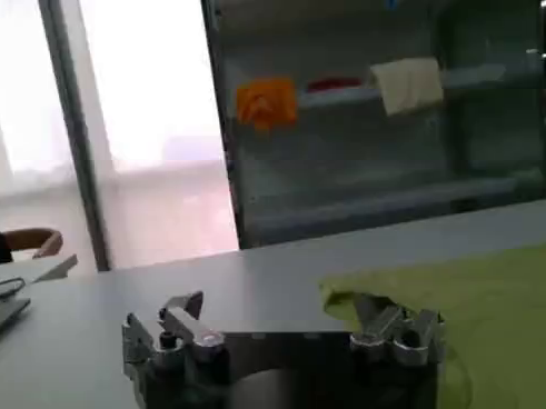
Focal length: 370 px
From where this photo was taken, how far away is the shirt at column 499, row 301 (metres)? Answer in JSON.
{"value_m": 0.32}

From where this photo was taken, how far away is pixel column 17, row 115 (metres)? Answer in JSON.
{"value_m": 1.61}

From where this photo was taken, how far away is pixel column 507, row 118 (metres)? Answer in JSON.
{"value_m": 1.51}

